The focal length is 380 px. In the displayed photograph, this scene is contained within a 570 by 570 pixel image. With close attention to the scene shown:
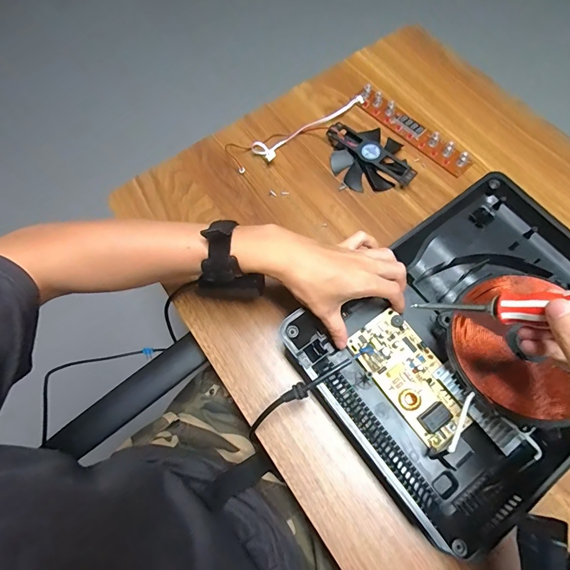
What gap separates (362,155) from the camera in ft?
1.76

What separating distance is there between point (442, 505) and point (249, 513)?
0.25m

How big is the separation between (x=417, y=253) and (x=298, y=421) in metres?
0.25

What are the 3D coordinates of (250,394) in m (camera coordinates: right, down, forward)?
(-0.040, 0.128, 0.447)

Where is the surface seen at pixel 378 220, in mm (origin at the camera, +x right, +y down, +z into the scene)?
(128, -89, 524)

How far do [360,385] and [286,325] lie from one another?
106 mm

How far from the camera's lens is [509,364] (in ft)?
1.28

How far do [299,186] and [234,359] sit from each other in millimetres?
260

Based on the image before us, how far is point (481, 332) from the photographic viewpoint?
40.5 cm

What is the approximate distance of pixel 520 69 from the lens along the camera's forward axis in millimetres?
2188

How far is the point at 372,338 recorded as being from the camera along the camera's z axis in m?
0.43

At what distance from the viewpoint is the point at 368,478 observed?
0.41 metres

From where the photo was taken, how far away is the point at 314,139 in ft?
1.87

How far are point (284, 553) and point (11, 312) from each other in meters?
0.44

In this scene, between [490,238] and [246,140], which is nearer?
[490,238]

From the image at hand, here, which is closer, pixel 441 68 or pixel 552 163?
pixel 552 163

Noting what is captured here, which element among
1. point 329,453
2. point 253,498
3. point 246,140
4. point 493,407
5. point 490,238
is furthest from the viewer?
point 246,140

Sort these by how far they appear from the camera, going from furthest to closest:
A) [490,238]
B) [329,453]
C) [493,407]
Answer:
[490,238] → [329,453] → [493,407]

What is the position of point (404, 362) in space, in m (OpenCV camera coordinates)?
(0.132, 0.086, 0.422)

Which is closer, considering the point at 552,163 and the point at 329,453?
the point at 329,453

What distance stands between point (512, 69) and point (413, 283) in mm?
2429

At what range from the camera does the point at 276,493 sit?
21.19 inches

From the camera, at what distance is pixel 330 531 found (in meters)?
0.39
